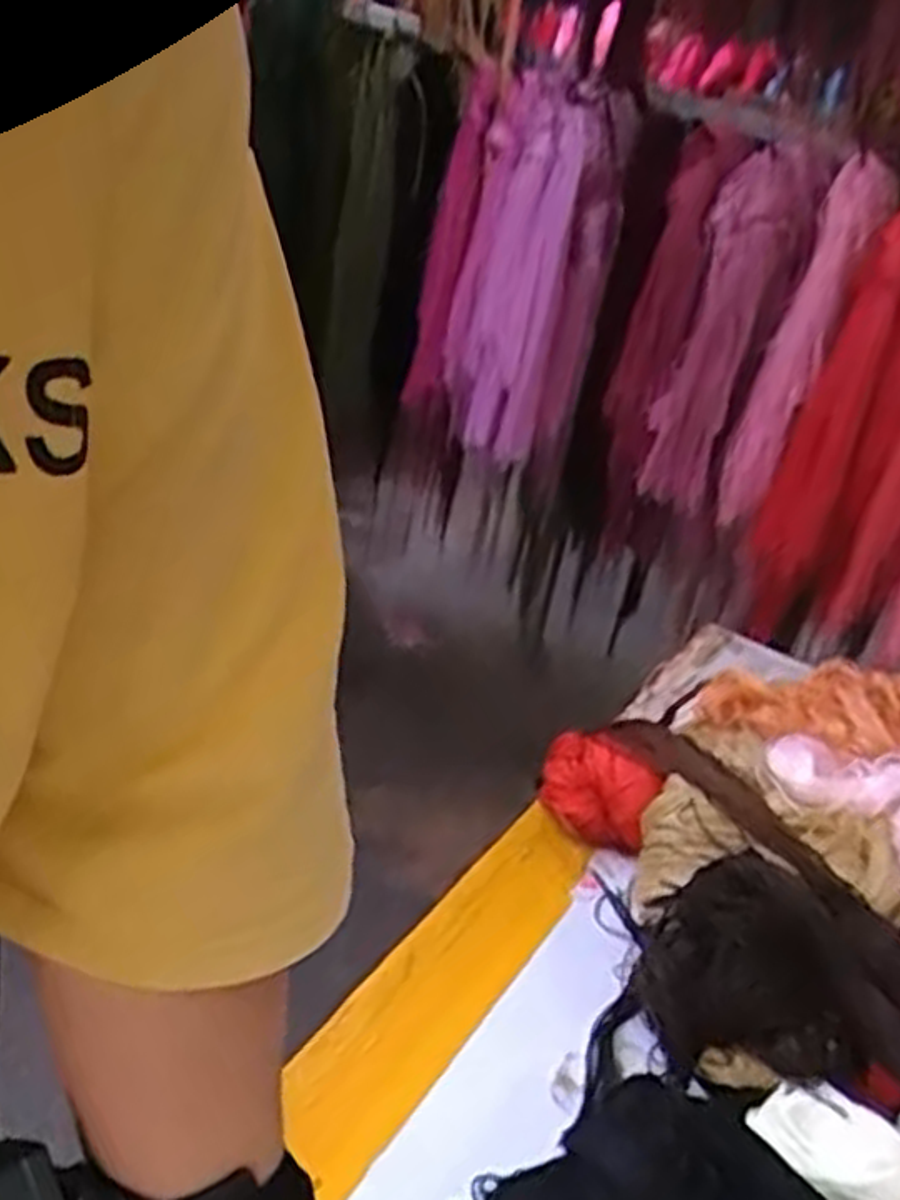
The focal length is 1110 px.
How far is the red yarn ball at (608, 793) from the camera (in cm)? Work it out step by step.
Opposite edges: (545, 754), (658, 794)
True span ≈ 7.8 cm
Apparent span = √((658 − 545)² + (794 − 754)²) = 120 px
Depth = focal length × true span / apparent span = 1110 × 7.8 / 120 = 72.2 cm
